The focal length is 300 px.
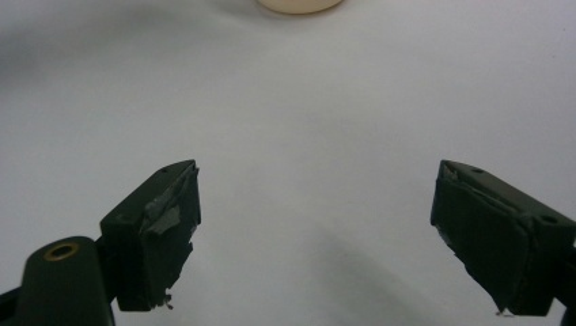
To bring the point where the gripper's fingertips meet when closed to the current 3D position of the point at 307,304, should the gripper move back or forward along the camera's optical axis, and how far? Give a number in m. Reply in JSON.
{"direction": "forward", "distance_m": 0.021}

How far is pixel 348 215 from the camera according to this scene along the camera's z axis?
0.157 meters

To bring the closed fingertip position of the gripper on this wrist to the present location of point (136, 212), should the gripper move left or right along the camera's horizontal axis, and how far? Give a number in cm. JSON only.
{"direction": "left", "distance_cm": 4.3}

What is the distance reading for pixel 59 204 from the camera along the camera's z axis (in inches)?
6.95

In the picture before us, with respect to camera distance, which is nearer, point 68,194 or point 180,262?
point 180,262

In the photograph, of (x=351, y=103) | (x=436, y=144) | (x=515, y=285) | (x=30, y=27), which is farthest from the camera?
(x=30, y=27)

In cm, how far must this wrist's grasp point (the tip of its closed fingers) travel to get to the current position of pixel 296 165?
6.6

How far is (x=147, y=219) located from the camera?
67mm

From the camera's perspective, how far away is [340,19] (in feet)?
0.862

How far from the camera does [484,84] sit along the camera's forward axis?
0.664ft

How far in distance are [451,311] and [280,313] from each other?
74 mm

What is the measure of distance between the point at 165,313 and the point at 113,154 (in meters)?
0.113

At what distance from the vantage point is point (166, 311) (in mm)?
137

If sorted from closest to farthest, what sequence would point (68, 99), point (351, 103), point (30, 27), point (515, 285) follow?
1. point (515, 285)
2. point (351, 103)
3. point (68, 99)
4. point (30, 27)

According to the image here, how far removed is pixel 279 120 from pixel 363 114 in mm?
56

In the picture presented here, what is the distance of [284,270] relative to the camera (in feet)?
0.470

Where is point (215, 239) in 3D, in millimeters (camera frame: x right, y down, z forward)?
(-38, 41, 155)

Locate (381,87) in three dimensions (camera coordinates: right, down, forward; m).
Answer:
(0.066, -0.053, 0.209)

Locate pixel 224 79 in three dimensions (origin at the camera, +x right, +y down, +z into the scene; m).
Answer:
(-0.049, -0.065, 0.230)

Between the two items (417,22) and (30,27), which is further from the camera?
(30,27)

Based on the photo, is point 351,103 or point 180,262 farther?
point 351,103

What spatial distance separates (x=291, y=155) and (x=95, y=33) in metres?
0.251

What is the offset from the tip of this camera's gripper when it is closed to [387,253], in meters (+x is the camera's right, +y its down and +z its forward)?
(0.040, 0.038, 0.031)

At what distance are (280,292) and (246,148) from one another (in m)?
0.089

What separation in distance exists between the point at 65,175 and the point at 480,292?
0.790ft

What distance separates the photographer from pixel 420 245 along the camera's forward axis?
144mm

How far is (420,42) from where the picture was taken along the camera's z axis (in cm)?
23.5
